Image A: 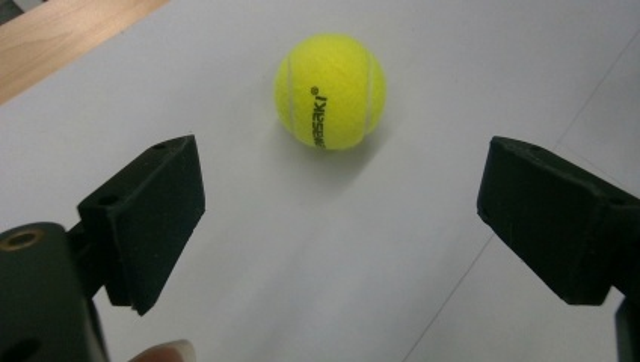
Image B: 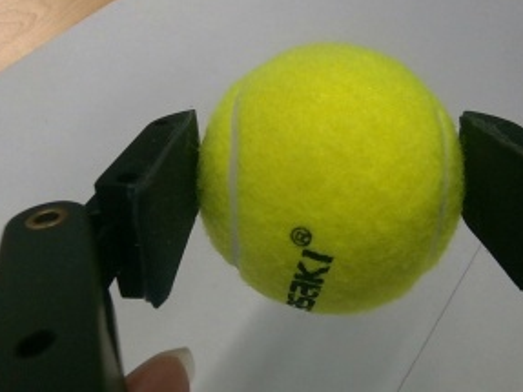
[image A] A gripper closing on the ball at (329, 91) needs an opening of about 61 mm.
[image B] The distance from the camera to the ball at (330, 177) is 83 mm.
